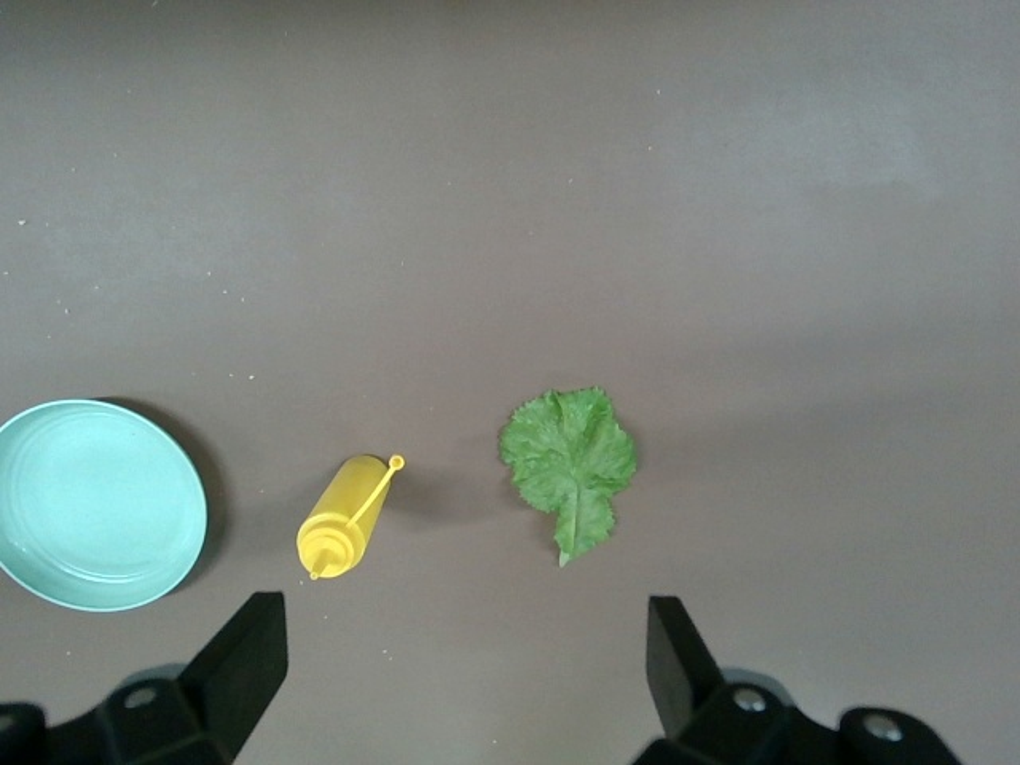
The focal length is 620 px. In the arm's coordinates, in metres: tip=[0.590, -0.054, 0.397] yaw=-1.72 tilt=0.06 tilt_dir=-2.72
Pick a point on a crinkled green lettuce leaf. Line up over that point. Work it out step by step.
Crinkled green lettuce leaf: pixel (568, 453)
Where the gripper would land: (484, 379)
Offset right in the image ≈ 0.075 m
Offset up in the image ≈ -0.068 m
Image right, in the arm's axes = (cos(yaw), sin(yaw)) = (cos(-1.72), sin(-1.72)) = (-0.149, -0.989)
Image up, in the arm's axes = (-sin(yaw), cos(yaw)) = (0.989, -0.149)
Move = offset right × image right + offset up × image up = 0.075 × (-0.149, -0.989) + (-0.068) × (0.989, -0.149) = (-0.078, -0.064) m
Goal = tip + move = (0.590, -0.054) + (-0.078, -0.064) = (0.512, -0.118) m
Length of the move = √((-0.078)² + (-0.064)²) = 0.101 m
Lined up before the move (within 0.02 m)? 0.101 ≥ 0.02, so no
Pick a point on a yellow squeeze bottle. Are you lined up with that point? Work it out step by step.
Yellow squeeze bottle: pixel (335, 534)
Where the gripper would land: (484, 379)
Offset right in the image ≈ -0.103 m
Offset up in the image ≈ -0.083 m
Image right, in the arm's axes = (cos(yaw), sin(yaw)) = (cos(-1.72), sin(-1.72)) = (-0.149, -0.989)
Image up, in the arm's axes = (-sin(yaw), cos(yaw)) = (0.989, -0.149)
Move = offset right × image right + offset up × image up = -0.103 × (-0.149, -0.989) + (-0.083) × (0.989, -0.149) = (-0.067, 0.114) m
Goal = tip + move = (0.590, -0.054) + (-0.067, 0.114) = (0.523, 0.060) m
Length of the move = √((-0.067)² + 0.114²) = 0.132 m
Lined up (within 0.02 m)? 0.132 ≥ 0.02, so no
